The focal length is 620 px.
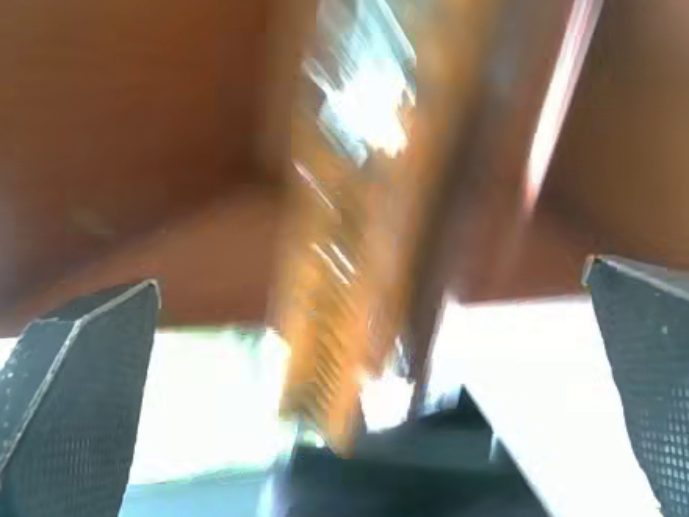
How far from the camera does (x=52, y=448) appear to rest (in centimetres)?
6.4

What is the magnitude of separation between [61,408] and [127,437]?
22 mm

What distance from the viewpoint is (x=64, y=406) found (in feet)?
0.22

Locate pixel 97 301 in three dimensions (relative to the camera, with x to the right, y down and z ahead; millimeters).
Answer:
(-35, 6, 85)

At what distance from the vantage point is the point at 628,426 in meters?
0.09

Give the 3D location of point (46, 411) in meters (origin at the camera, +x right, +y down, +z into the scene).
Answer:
(-0.032, 0.016, 0.063)

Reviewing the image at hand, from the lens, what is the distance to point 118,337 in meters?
0.08

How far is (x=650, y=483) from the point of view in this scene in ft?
0.28

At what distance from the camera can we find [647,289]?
87mm

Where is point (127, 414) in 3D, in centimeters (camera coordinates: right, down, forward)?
(-3.1, 2.2, 8.6)

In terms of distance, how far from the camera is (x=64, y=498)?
2.64 inches

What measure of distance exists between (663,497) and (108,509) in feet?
0.24

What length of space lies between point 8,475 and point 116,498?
0.03 metres

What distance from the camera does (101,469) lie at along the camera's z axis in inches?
3.01

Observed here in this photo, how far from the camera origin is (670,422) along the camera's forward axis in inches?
3.20
